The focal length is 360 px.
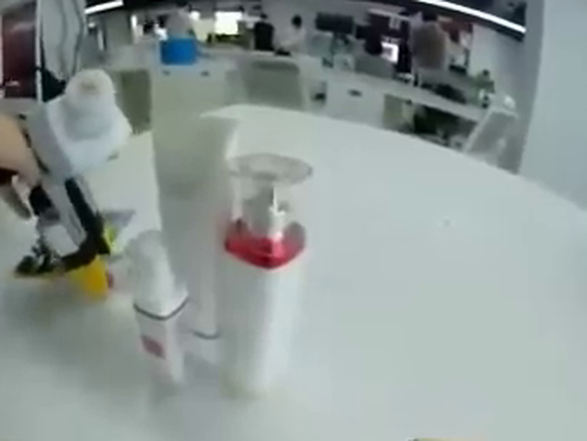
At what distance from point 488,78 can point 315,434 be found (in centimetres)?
491.8

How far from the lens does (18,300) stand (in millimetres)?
293

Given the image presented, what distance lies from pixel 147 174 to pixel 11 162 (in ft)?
1.26

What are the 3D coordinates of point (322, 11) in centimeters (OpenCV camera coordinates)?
(51.7, -271.5, 418.4)

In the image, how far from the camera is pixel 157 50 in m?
2.95

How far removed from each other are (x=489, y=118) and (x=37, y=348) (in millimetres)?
1908

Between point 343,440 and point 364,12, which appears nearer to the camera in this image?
point 343,440

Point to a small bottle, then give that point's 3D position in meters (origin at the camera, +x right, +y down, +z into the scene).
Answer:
(160,326), at (-0.078, 0.062, 0.199)

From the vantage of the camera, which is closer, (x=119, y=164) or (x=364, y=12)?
(x=119, y=164)

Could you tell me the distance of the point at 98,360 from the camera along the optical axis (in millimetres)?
249

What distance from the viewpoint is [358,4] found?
4.07 m

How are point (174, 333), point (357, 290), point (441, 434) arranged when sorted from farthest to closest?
1. point (357, 290)
2. point (441, 434)
3. point (174, 333)

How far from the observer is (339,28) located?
420.8 centimetres

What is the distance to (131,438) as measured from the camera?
0.643 feet

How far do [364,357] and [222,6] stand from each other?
5116 millimetres

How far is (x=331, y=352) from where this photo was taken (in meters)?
0.30

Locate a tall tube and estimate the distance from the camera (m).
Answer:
(195,192), 0.205 m

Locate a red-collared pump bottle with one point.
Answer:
(259, 286)

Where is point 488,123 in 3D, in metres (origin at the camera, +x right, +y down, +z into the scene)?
(1.002, -0.525, 1.630)

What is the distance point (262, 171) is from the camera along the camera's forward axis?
0.19 meters
